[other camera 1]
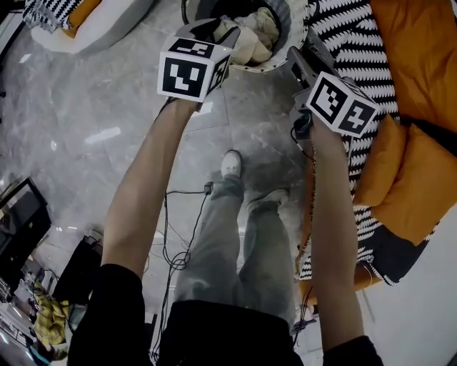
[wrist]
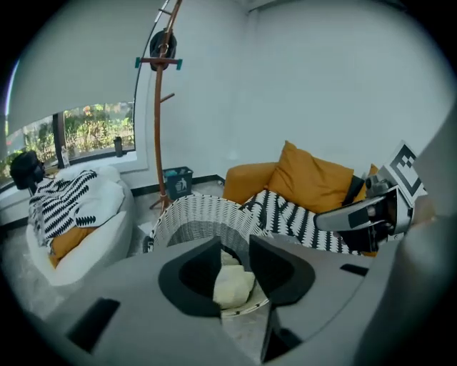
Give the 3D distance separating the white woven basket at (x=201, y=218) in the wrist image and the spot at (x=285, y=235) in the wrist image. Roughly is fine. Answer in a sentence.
The distance of the white woven basket at (x=201, y=218) in the wrist image from the spot at (x=285, y=235) in the wrist image is about 37cm.
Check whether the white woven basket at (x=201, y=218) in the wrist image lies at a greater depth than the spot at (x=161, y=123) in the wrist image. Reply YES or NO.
NO
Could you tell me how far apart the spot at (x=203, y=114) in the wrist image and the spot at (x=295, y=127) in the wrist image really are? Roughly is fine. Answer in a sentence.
The vector from the spot at (x=203, y=114) in the wrist image to the spot at (x=295, y=127) in the wrist image has a length of 88cm.
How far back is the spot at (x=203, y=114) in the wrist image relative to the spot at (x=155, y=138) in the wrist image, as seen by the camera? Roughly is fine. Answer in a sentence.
The distance from the camera to the spot at (x=203, y=114) in the wrist image minus the distance to the spot at (x=155, y=138) in the wrist image comes out to 50cm.
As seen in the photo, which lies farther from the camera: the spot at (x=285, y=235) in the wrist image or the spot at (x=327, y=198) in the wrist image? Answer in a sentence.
As for the spot at (x=285, y=235) in the wrist image and the spot at (x=327, y=198) in the wrist image, the farther away is the spot at (x=327, y=198) in the wrist image.
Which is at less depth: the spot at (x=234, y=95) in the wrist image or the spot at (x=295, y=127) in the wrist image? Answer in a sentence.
Between the spot at (x=234, y=95) in the wrist image and the spot at (x=295, y=127) in the wrist image, the one more in the foreground is the spot at (x=295, y=127) in the wrist image.
